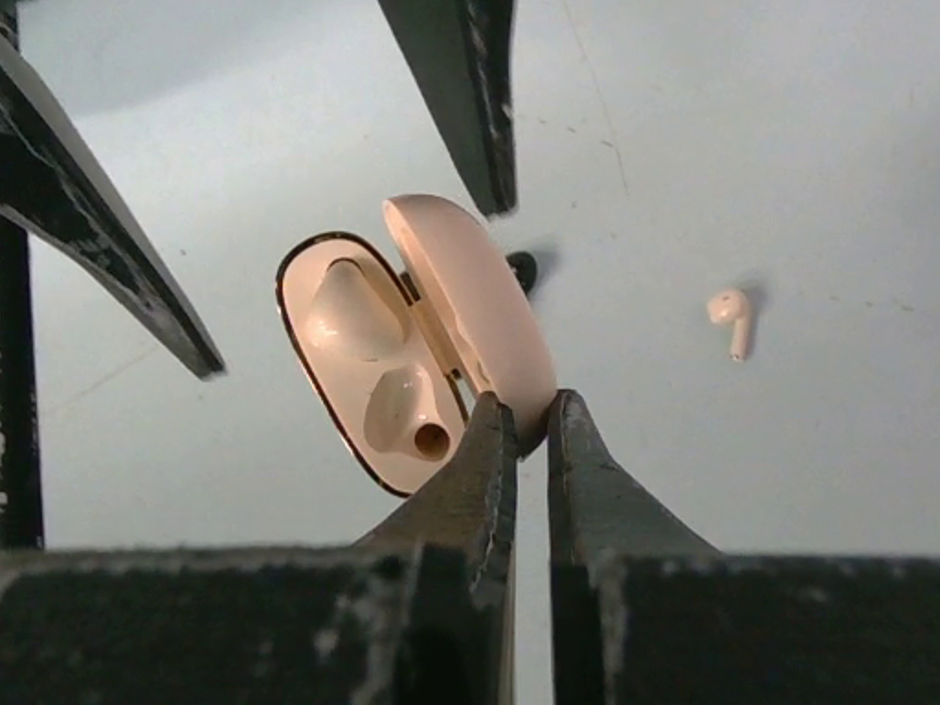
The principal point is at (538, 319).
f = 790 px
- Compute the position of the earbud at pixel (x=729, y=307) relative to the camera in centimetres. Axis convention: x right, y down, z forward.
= (8.5, -0.5, 35.2)
